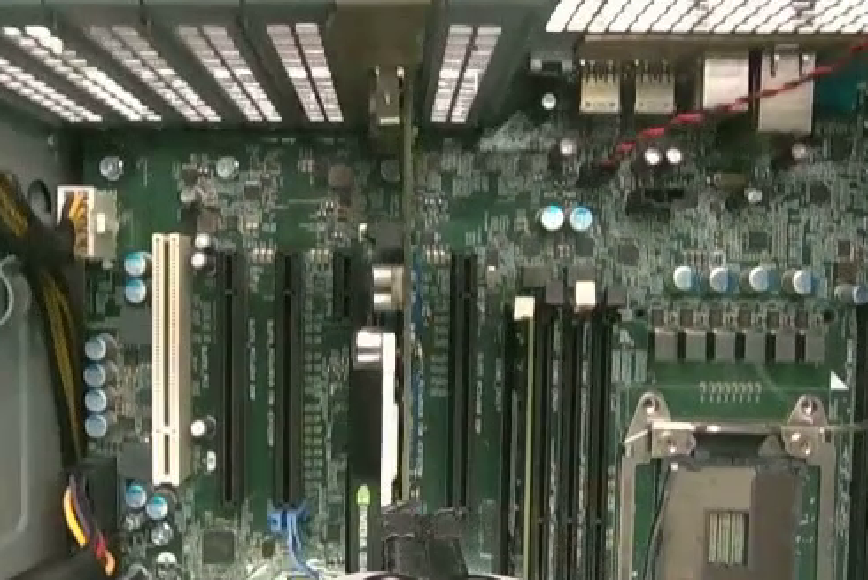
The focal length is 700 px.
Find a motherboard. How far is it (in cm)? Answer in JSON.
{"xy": [576, 360], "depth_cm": 24.0}
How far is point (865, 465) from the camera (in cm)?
24.4
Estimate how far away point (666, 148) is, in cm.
23.7
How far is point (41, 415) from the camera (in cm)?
23.4
